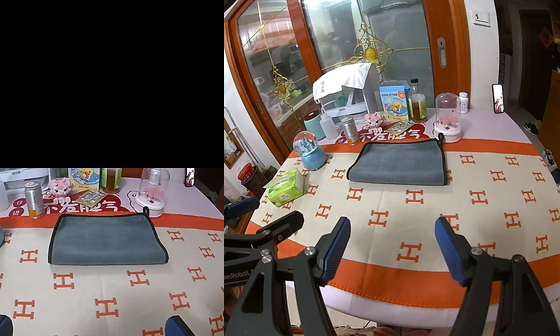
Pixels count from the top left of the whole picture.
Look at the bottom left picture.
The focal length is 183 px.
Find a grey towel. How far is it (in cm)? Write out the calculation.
Position in the image: (106, 239)
Opposite edges: (50, 237), (157, 235)
Size in pixels = √((157 - 50)² + (237 - 235)²) = 107 px
Real size ≈ 29.8 cm
Distance from the camera = focal length · real size / size in pixels = 183 · 29.8 / 107 = 51.0 cm
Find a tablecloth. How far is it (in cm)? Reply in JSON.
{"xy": [88, 319], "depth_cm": 35.2}
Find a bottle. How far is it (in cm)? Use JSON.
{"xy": [112, 168], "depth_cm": 57.6}
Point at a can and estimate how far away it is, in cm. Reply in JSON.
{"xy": [34, 200], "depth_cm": 50.6}
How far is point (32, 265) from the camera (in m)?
0.436
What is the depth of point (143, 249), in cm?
44.7
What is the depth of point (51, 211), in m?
0.581
